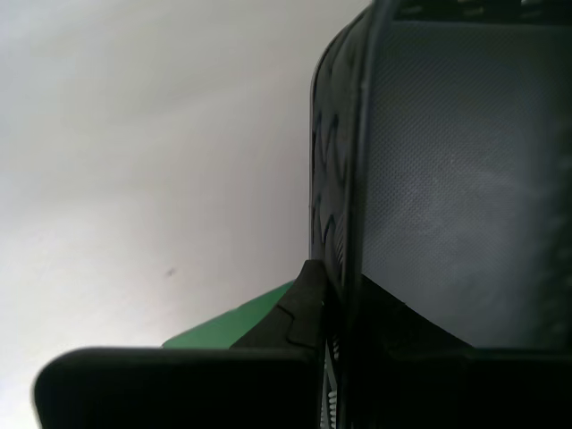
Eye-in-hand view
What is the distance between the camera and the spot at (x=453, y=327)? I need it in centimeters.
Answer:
approximately 15.0 centimeters
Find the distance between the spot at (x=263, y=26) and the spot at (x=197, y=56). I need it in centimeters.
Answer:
approximately 3.1 centimeters
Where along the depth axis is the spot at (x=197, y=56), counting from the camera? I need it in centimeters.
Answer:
approximately 14.5 centimeters
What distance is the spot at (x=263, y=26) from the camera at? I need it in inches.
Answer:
approximately 5.8 inches
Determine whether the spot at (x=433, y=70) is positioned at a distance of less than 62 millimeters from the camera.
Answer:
no
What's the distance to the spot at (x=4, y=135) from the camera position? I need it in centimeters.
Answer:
approximately 14.0 centimeters
